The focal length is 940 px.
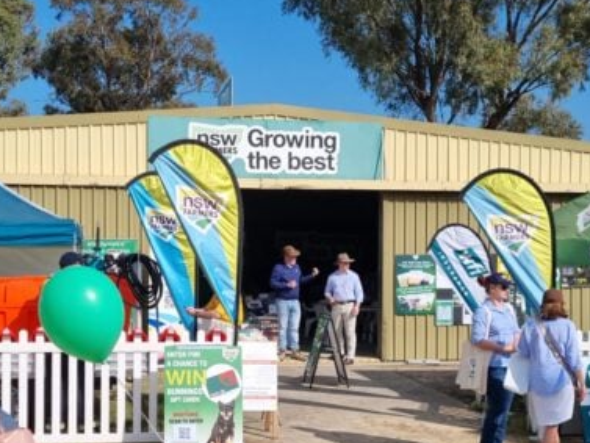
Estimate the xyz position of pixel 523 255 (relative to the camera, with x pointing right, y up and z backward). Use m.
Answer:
(2.36, -0.36, -9.79)

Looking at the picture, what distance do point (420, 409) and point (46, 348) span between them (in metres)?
4.71

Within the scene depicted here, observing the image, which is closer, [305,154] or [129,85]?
[305,154]

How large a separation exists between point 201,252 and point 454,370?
7691 millimetres

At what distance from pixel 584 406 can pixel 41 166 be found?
9.52 meters

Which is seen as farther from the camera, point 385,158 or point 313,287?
point 313,287

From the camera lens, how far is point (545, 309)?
794 centimetres

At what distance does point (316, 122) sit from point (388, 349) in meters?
4.06

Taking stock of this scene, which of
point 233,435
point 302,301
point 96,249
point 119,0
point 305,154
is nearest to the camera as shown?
point 233,435

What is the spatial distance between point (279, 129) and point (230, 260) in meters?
7.31

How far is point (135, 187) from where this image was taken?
945 cm

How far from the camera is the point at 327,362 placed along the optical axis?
1579cm

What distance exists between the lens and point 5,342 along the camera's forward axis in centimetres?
848

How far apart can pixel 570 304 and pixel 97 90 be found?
84.1ft

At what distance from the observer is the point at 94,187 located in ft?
49.7

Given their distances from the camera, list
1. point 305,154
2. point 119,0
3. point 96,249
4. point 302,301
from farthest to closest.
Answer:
point 119,0 > point 302,301 > point 305,154 > point 96,249

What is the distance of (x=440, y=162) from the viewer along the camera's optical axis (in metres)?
16.3

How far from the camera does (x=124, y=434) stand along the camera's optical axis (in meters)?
8.67

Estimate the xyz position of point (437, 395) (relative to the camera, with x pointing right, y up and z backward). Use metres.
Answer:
(1.86, -2.27, -12.25)

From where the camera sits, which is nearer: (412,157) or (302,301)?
(412,157)

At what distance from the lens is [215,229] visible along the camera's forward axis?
8732 mm

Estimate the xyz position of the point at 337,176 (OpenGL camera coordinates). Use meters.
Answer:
(0.71, 0.76, -15.93)

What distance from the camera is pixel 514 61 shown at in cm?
2580
